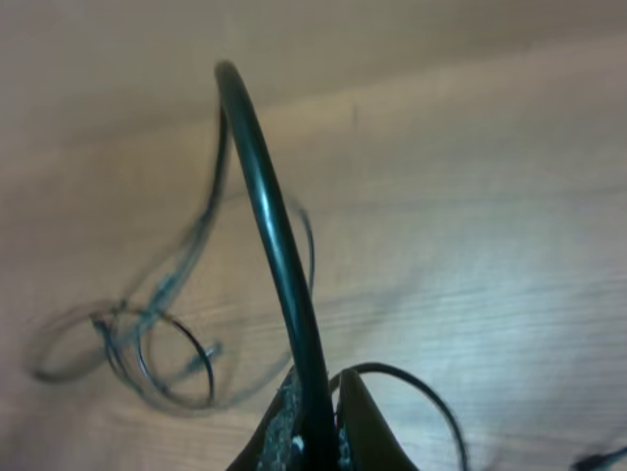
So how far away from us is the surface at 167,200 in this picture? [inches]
20.7
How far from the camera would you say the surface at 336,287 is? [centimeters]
40.9
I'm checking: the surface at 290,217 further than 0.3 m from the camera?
Yes
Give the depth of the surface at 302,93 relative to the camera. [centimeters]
48.8
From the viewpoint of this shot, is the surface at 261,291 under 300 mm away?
No
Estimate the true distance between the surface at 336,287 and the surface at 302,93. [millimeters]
230
